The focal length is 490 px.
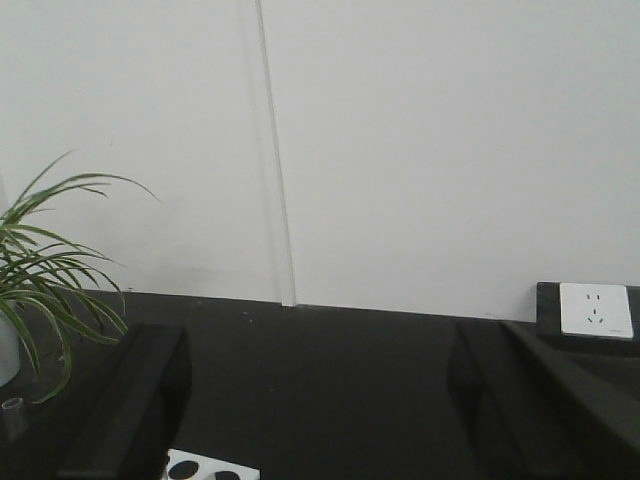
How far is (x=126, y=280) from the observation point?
112.0cm

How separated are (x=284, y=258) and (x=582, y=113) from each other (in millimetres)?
546

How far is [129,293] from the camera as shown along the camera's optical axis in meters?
1.111

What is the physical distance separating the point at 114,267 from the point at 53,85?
0.412 m

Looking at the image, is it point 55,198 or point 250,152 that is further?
point 55,198

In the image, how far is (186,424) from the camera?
62.0 centimetres

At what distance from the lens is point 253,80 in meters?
0.872

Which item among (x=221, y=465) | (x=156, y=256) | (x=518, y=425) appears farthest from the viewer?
(x=156, y=256)

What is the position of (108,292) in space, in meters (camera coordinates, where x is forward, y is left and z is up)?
(1.123, 0.481, -0.151)

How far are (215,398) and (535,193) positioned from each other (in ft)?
1.795

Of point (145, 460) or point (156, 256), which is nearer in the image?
point (145, 460)

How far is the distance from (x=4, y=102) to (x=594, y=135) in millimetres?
1187

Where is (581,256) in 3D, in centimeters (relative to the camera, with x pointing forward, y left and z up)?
(74.3, -39.0, -4.6)

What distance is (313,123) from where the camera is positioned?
85.1cm

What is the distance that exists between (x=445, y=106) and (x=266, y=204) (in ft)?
1.206

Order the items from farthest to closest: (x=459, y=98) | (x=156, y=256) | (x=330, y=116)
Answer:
(x=156, y=256) > (x=330, y=116) > (x=459, y=98)

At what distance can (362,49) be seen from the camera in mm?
788

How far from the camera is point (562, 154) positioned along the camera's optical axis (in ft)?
2.353

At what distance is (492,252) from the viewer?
0.792 metres

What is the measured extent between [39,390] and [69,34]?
2.266ft

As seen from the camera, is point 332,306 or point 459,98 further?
point 332,306

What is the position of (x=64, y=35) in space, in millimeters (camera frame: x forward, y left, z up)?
(1004, 519, 387)

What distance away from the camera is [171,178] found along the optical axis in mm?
996
